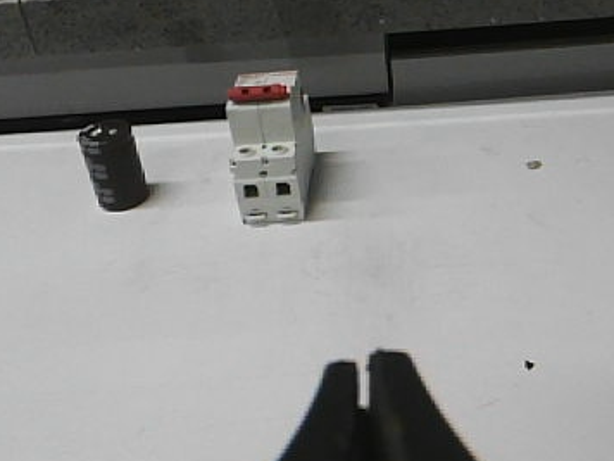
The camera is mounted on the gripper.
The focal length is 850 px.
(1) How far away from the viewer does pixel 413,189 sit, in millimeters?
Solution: Maybe 479mm.
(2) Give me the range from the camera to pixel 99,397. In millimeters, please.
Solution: Somewhere near 371mm.
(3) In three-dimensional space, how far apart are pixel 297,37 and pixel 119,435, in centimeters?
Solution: Roughly 28.2cm.
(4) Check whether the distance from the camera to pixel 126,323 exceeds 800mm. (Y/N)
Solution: N
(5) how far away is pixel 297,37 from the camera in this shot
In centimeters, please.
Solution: I'd say 53.5cm.
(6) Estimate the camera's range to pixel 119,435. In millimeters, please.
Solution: It's 352mm away.
